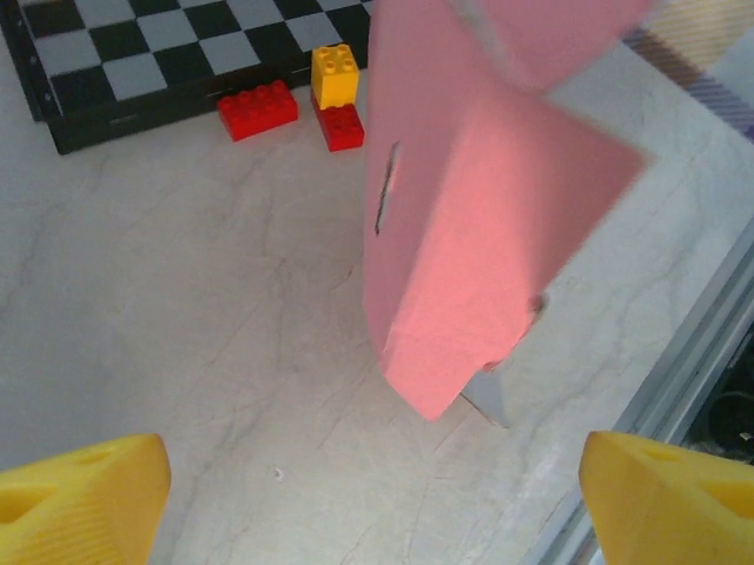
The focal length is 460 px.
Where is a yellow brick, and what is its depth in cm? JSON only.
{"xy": [333, 64], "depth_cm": 37.7}
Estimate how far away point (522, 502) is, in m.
0.334
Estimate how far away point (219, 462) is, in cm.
31.3
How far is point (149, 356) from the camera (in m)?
0.331
